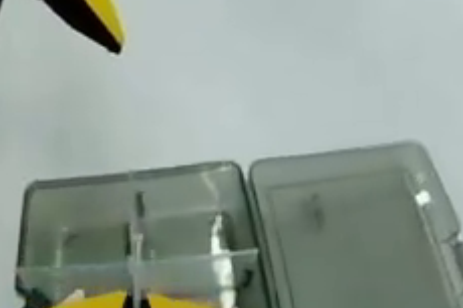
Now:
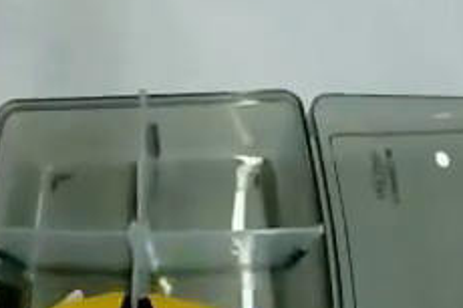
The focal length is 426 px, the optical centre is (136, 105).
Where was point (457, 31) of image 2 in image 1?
[388, 88]
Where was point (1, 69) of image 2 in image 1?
[14, 155]
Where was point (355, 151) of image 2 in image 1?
[287, 198]
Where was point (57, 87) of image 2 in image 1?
[62, 168]
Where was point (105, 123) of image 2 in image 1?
[103, 194]
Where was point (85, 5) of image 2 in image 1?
[78, 99]
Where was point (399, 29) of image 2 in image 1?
[335, 95]
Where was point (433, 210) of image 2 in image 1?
[358, 235]
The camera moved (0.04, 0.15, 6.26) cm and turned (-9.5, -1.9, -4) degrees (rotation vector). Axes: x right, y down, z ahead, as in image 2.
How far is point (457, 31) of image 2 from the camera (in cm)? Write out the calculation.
In image 1: (388, 88)
Lens distortion: too large to triangulate
Estimated depth ≈ 21.2 cm
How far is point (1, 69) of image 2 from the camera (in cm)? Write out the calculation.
In image 1: (14, 155)
Lens distortion: too large to triangulate
Estimated depth ≈ 23.4 cm
